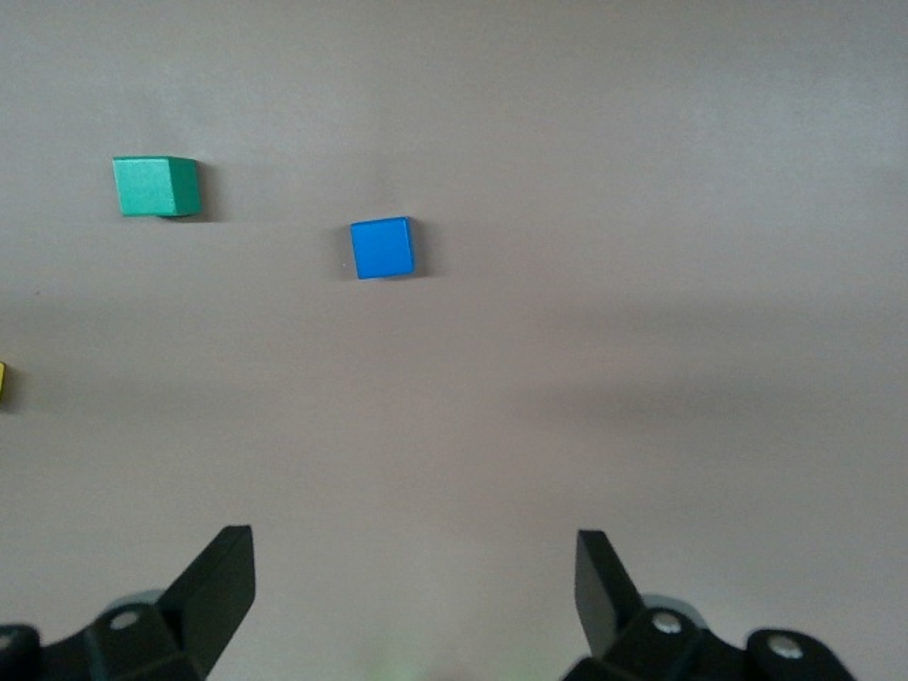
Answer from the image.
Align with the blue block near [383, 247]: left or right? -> left
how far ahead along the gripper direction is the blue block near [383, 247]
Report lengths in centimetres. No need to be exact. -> 34 cm
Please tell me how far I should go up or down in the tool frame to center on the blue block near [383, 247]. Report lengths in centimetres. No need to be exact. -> 11 cm up
